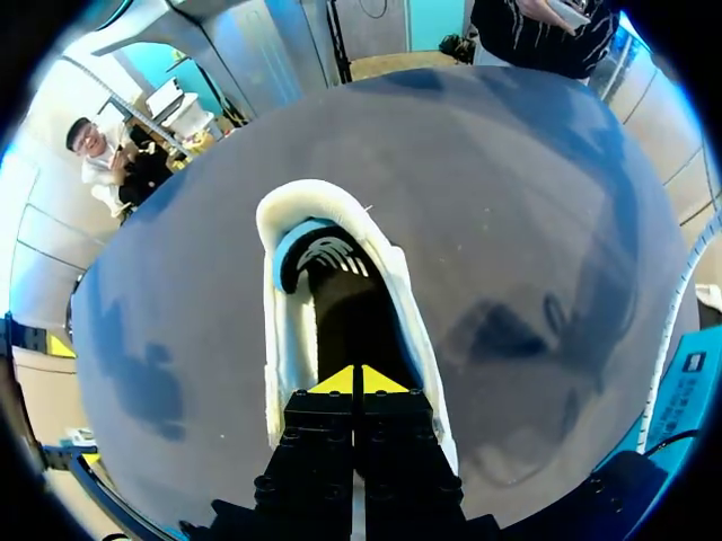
What is the depth value of the point at column 285, row 322? Answer in m. Leave out the unit.
Answer:
0.118
The point at column 438, row 202 — depth? Answer in m. Leave out the unit.
Answer:
0.209
what depth is the point at column 414, row 192 at
Answer in m. Leave out the unit.
Answer:
0.215
Check: the point at column 398, row 390 nearer than 0.2 metres to camera?
Answer:
yes
What's the z-distance of the point at column 425, row 247 from the camera? Answer in m. Leave out the unit.
Answer:
0.200
What's the depth of the point at column 230, row 265 in this frame? Answer in m. Leave out the unit.
Answer:
0.225
Does the point at column 475, row 276 fall at a range of less than 0.11 metres from the camera?
Answer:
no
